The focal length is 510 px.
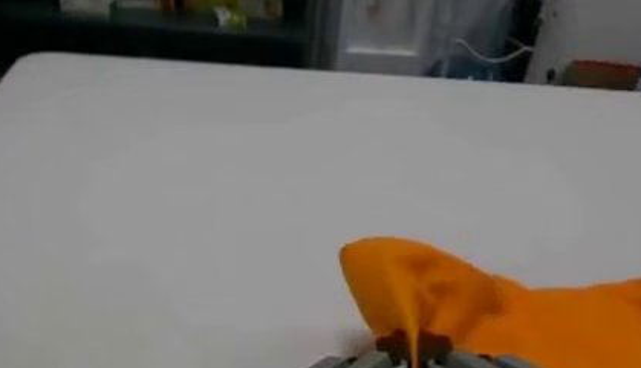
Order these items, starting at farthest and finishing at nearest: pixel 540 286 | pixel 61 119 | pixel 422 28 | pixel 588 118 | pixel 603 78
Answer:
pixel 603 78 > pixel 422 28 > pixel 588 118 > pixel 61 119 > pixel 540 286

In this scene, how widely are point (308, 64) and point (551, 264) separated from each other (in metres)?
1.45

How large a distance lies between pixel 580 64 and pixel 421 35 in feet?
3.10

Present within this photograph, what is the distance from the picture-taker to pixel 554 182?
0.46 metres

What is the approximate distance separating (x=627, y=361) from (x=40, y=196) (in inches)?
15.99

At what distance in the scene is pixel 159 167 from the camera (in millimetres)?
423

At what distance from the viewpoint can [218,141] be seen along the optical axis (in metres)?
0.46

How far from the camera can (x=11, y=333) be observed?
0.936ft

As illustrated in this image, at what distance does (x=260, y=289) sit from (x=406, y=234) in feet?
0.39

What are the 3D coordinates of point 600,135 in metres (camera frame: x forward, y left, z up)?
(0.555, -0.324, 0.058)

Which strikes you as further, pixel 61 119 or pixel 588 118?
pixel 588 118

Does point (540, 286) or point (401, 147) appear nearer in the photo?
point (540, 286)

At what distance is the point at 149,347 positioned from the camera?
28.3 centimetres

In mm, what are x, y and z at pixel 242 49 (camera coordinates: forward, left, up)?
(1811, 257, 454)

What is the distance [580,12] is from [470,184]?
1986mm

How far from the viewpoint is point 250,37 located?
5.381 ft

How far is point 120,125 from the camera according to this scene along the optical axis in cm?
47.0

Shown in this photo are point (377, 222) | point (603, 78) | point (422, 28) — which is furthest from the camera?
point (603, 78)

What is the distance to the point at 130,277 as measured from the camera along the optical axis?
325 mm

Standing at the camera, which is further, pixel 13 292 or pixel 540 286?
pixel 540 286

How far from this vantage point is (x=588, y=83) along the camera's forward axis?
212.3 cm

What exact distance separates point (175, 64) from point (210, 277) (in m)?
0.33

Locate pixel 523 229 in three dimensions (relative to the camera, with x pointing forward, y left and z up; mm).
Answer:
(396, -167, -37)
